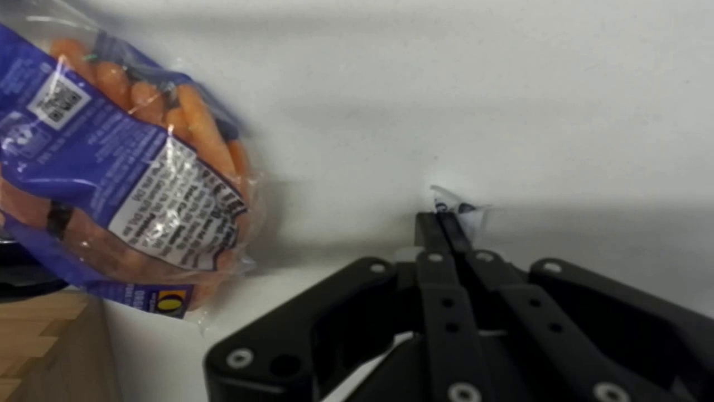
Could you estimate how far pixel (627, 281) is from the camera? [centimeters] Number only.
19.3
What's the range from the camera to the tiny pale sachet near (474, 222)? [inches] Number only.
6.9
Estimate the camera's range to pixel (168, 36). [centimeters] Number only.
13.9
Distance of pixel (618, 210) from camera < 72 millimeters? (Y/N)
N
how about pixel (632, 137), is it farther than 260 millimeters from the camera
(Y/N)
N
